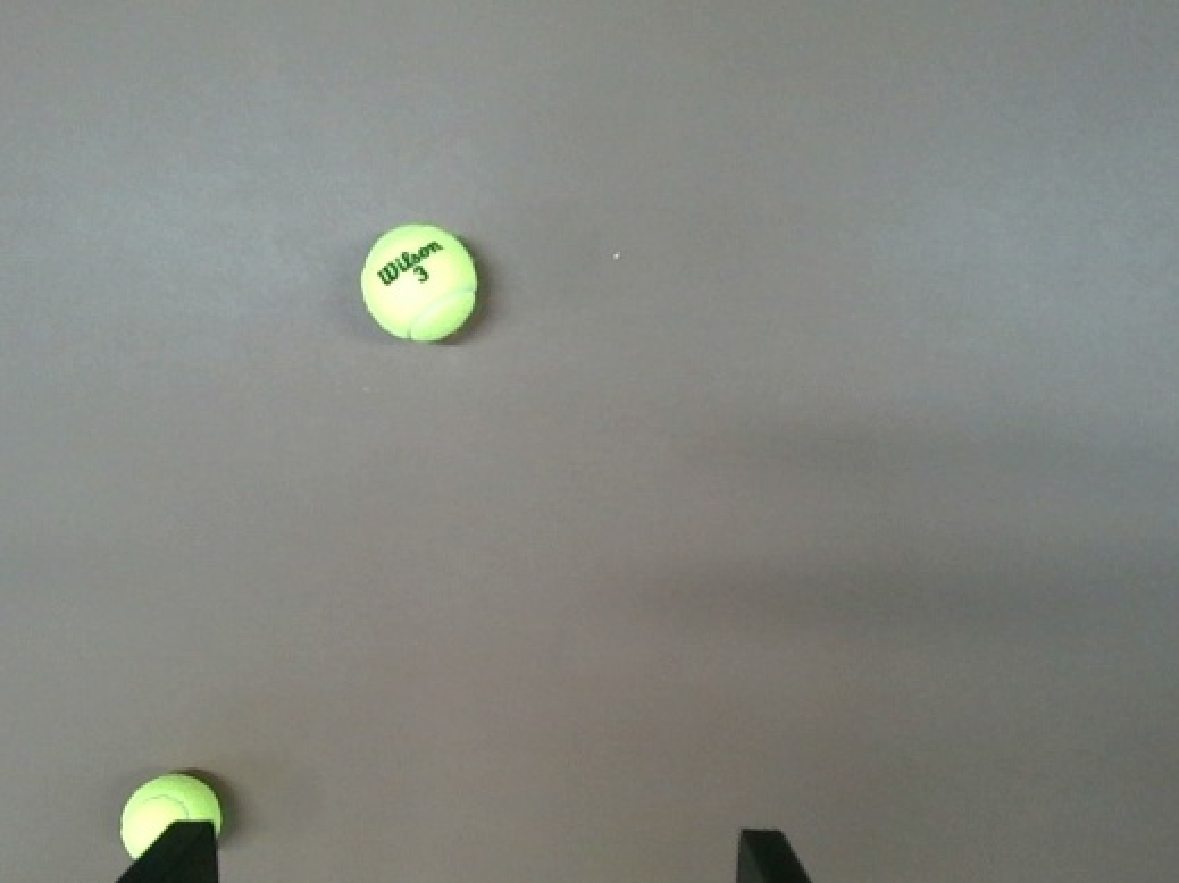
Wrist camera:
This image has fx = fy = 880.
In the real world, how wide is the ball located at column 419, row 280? About 6.7 centimeters.
